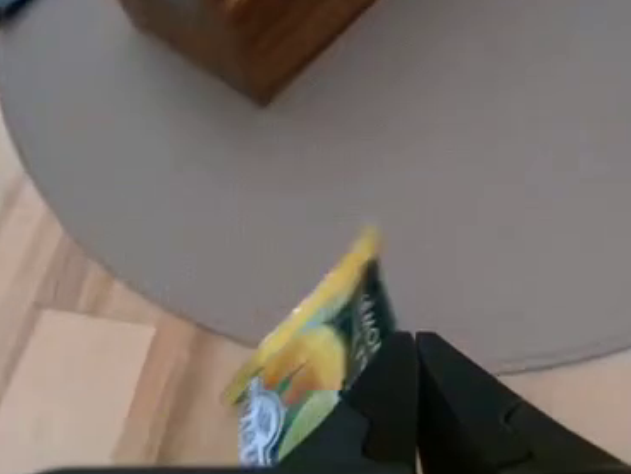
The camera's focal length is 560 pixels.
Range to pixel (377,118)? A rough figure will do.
21 centimeters.
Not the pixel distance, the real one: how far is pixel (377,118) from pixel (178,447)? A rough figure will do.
13 centimeters.
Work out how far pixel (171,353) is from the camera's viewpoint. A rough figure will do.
18 centimeters.
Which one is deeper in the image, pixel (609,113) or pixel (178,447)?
Pixel (609,113).
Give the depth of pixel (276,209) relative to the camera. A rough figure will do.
20 centimeters.
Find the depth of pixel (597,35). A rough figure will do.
21 centimeters.
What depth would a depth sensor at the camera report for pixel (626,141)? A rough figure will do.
19 centimeters.
